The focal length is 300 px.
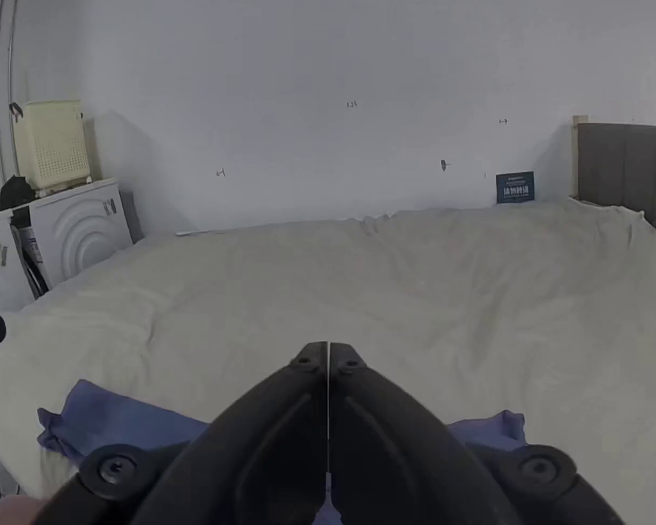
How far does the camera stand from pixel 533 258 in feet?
2.008

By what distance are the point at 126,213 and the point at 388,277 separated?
1.588m

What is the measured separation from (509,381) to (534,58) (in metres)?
1.226

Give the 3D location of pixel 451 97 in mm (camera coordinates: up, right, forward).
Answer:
(622, 485, 993)

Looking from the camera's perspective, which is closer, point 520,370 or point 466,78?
point 520,370

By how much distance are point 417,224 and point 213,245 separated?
2.432 ft

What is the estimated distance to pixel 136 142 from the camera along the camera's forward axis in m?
1.333

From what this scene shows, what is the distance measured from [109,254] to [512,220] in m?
1.726

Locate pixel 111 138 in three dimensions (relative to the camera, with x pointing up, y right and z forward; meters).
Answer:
(0.657, -1.248, 1.352)

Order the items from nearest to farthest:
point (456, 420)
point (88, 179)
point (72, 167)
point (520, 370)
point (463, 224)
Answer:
point (456, 420)
point (520, 370)
point (463, 224)
point (72, 167)
point (88, 179)

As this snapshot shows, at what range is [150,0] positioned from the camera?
3.240 feet

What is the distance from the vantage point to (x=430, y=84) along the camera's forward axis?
0.989 m

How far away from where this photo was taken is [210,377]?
45.7 centimetres

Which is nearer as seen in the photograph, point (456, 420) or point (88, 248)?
point (456, 420)

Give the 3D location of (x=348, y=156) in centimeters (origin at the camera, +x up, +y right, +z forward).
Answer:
(42.2, 8.2, 116.9)

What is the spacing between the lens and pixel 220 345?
536 millimetres

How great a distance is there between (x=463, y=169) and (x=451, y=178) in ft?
0.204

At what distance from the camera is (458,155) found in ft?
3.544

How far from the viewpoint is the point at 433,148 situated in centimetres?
109.0

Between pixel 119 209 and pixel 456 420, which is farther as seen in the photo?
pixel 119 209

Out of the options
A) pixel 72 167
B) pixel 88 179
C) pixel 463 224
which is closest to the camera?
pixel 463 224

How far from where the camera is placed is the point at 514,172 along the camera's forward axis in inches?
41.63

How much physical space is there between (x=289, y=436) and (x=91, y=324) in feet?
2.639
